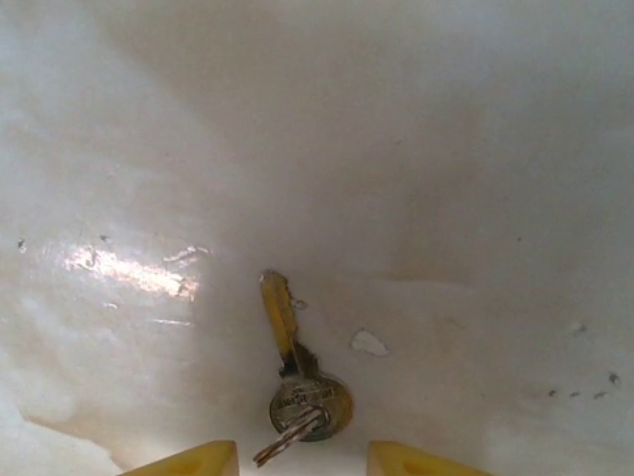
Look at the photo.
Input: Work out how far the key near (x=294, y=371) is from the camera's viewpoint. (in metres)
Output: 0.09m
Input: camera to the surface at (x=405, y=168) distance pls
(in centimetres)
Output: 8cm
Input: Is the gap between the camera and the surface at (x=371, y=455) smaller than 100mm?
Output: yes
